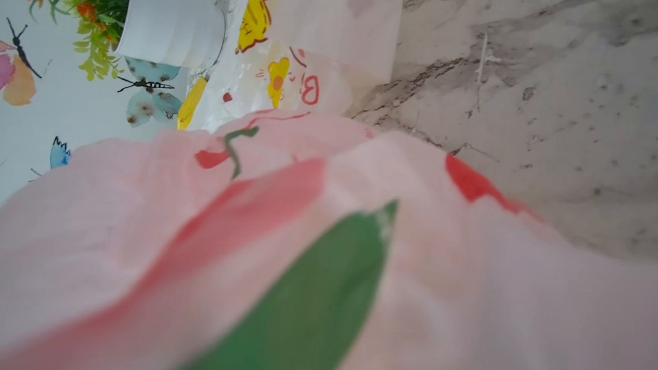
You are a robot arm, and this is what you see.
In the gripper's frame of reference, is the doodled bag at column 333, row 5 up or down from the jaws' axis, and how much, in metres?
up 0.098 m
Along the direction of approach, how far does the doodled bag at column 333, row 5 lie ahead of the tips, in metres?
~0.121 m
